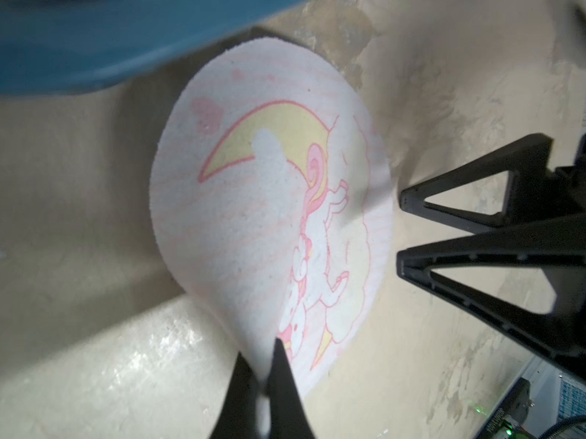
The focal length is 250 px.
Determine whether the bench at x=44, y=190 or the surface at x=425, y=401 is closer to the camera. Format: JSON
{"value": "bench at x=44, y=190"}
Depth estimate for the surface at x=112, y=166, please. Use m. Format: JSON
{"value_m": 0.087}
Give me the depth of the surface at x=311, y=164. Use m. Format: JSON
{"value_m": 0.119}
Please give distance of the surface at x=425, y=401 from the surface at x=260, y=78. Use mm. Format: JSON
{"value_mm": 298}
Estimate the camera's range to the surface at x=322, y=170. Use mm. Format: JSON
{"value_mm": 127}
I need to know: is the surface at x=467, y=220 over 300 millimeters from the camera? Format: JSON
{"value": false}
